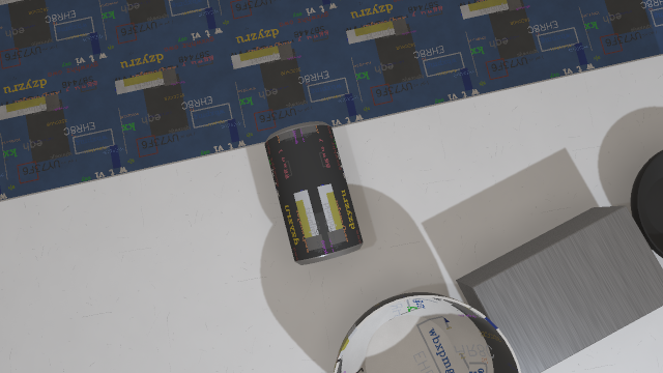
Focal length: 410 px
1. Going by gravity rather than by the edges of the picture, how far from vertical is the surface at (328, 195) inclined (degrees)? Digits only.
66
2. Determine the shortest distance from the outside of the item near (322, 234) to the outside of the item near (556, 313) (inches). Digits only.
4.0
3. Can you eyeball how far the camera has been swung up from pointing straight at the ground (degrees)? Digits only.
5
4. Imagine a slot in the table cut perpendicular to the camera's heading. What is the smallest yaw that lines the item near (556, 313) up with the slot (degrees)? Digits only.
27
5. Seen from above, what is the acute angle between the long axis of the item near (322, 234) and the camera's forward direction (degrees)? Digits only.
14
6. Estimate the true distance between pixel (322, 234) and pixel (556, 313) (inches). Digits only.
8.6
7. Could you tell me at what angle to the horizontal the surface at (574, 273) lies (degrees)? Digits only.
0
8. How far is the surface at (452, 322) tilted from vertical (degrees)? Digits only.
38
